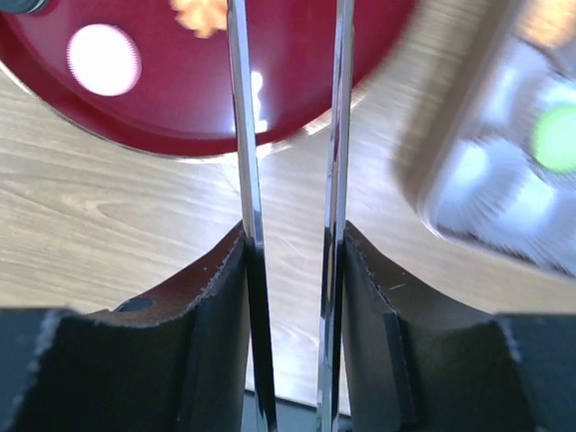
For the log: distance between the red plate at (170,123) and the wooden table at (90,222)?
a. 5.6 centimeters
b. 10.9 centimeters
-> b.
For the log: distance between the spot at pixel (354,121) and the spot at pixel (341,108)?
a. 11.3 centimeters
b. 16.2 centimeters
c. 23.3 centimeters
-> b.
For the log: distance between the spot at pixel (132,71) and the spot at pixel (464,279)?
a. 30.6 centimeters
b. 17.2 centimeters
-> a.
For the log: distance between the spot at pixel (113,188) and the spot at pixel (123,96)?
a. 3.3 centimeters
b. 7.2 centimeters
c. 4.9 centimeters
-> b.
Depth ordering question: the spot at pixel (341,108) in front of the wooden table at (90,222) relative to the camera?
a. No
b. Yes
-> b.
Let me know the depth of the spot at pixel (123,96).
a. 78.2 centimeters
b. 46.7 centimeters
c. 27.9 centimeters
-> c.
